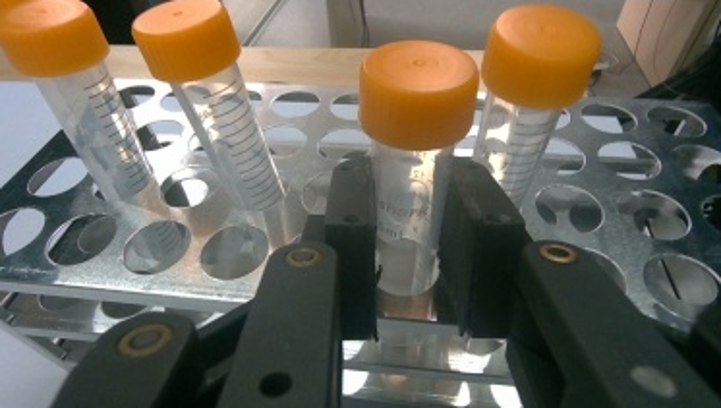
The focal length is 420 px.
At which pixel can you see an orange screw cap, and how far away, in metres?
(416, 95), 0.062 metres

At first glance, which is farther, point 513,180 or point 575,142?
point 575,142

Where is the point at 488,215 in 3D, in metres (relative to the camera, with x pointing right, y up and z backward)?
(0.023, -0.002, -0.076)

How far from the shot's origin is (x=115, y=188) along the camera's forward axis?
0.430ft

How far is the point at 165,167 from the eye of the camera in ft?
0.462

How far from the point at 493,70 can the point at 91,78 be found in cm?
9.8

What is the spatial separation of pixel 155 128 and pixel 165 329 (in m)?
0.116

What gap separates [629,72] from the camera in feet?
5.164

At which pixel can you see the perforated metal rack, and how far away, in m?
[634,227], 0.116 m

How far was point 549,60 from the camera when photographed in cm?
7.5

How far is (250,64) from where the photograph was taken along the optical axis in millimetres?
376

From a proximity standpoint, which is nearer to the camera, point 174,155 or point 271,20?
point 174,155

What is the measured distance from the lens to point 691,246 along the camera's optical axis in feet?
0.359

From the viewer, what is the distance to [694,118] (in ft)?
0.485

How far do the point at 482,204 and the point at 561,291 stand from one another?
2.2 cm

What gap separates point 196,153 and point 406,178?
9.4 cm

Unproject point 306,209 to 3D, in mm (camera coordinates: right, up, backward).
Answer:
(-16, -2, -124)

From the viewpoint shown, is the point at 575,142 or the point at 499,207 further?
the point at 575,142

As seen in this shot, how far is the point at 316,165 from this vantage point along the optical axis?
13.6cm
